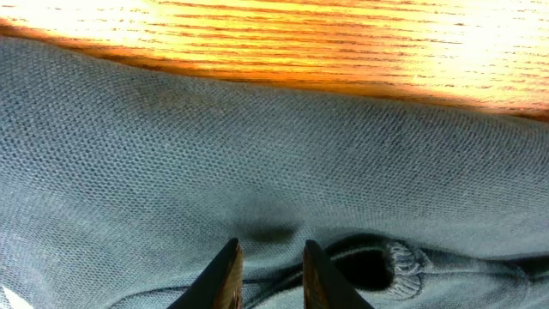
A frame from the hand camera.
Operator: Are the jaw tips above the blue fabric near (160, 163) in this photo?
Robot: No.
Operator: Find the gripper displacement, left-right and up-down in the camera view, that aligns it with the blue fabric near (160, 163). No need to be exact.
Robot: Left by 3 centimeters, up by 4 centimeters.
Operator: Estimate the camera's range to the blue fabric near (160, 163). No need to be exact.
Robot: 7 centimeters.
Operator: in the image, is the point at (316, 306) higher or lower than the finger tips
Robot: Lower.
